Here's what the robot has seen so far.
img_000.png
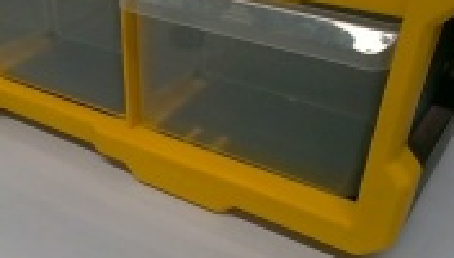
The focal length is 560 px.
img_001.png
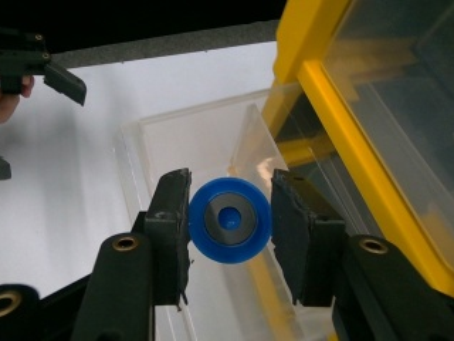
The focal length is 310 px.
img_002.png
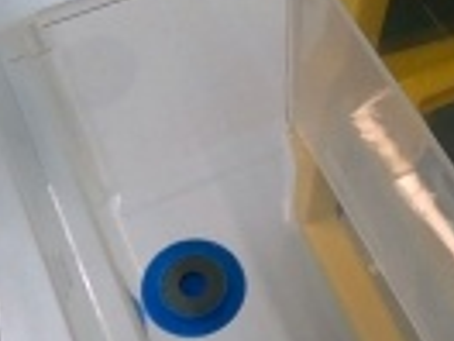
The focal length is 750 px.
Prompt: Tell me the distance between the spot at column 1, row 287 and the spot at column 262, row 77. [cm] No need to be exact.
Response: 19cm.

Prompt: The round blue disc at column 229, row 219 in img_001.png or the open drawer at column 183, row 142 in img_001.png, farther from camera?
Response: The open drawer.

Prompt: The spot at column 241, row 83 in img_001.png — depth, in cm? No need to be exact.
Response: 45cm.

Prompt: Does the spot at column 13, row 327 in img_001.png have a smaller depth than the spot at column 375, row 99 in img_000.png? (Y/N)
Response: Y.

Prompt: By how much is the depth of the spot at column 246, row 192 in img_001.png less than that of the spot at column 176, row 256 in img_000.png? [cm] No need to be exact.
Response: 16cm.

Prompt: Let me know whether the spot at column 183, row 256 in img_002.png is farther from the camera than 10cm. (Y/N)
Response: Y.

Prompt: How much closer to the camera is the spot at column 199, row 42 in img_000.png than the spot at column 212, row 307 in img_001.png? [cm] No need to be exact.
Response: 5cm.

